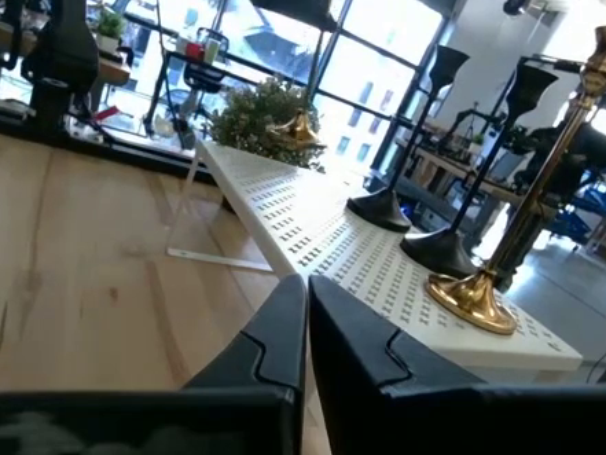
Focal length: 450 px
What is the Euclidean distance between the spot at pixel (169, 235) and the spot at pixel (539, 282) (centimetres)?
~385.0cm
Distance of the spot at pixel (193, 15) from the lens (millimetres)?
~3320mm
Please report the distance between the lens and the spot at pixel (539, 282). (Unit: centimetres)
~374.7cm
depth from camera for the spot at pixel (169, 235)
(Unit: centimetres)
~52.3cm
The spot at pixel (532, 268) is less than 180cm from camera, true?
No
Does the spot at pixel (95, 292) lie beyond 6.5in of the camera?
Yes
